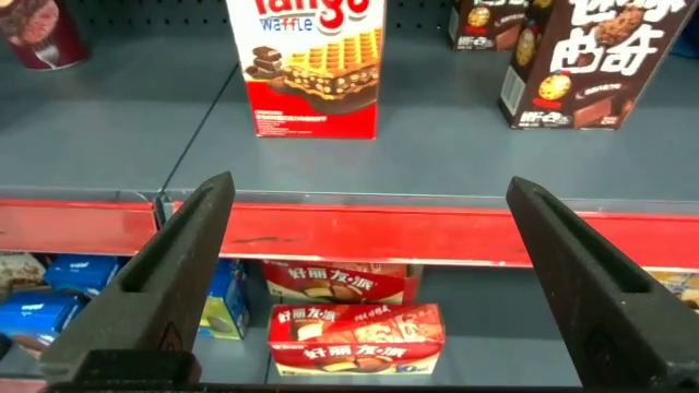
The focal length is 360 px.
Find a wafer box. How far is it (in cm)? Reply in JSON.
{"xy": [311, 66], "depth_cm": 25.8}
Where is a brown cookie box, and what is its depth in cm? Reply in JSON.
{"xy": [591, 60], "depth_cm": 26.0}
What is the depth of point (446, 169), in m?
0.270
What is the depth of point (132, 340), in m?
0.064
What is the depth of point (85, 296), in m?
0.537
